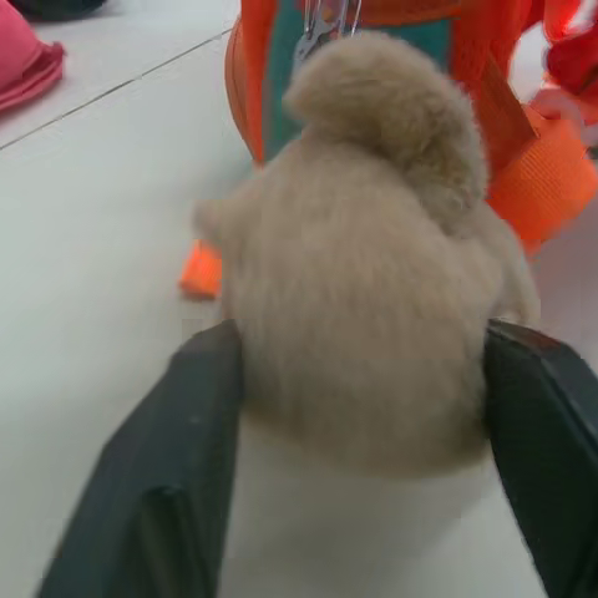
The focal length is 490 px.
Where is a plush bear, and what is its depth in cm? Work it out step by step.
Position in the image: (370, 261)
Opposite edges: (306, 59), (429, 473)
Size in pixels = √((429 - 306)² + (473 - 59)²) = 432 px
True size ≈ 7.9 cm
Depth = focal length × true size / size in pixels = 490 × 7.9 / 432 = 9.0 cm
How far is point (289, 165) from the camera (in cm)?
9.5
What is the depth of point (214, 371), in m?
0.076
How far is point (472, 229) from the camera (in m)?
0.095
